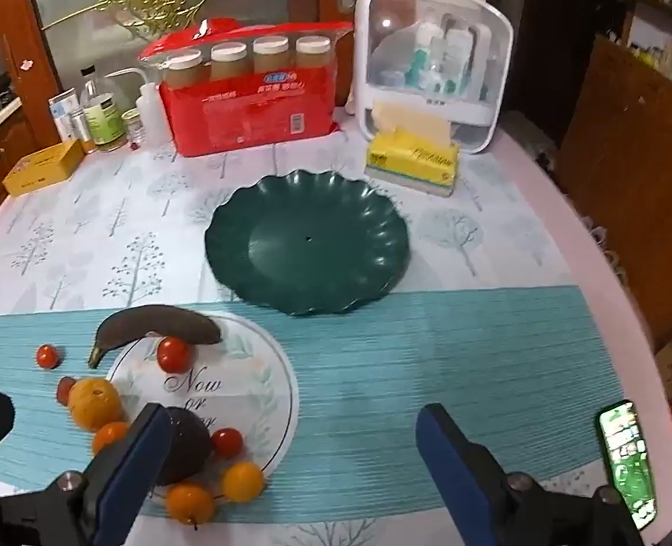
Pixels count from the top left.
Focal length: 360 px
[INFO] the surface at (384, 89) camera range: 51.6 cm
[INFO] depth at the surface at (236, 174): 53.6 cm
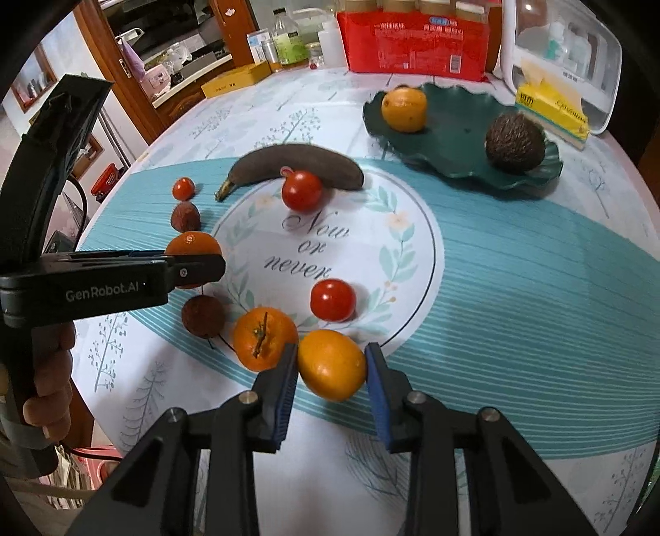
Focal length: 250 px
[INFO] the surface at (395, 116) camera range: 21.6 cm
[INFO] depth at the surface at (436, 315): 15.0 cm
